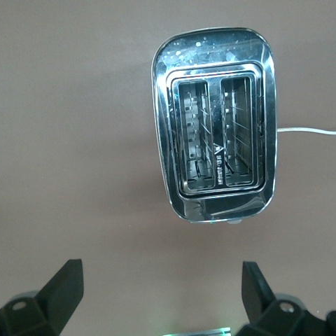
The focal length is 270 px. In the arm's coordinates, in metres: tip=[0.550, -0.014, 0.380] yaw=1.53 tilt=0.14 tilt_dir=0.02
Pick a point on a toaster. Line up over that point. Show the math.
Toaster: pixel (215, 45)
Where the gripper would land: (171, 175)
Offset right in the picture ≈ 0.056 m
Offset up in the picture ≈ 0.160 m
Picture right, in the arm's axes = (cos(yaw), sin(yaw)) = (cos(1.53), sin(1.53)) = (0.041, 0.999)
Picture up, in the arm's axes = (-sin(yaw), cos(yaw)) = (-0.999, 0.041)
Move = offset right * picture right + offset up * picture up = 0.056 * (0.041, 0.999) + 0.160 * (-0.999, 0.041) = (-0.158, 0.063) m
Goal = tip + move = (0.550, -0.014) + (-0.158, 0.063) = (0.392, 0.049) m
Length of the move = sqrt((-0.158)^2 + 0.063^2) = 0.170 m
Already lined up (within 0.02 m)? 0.170 >= 0.02, so no
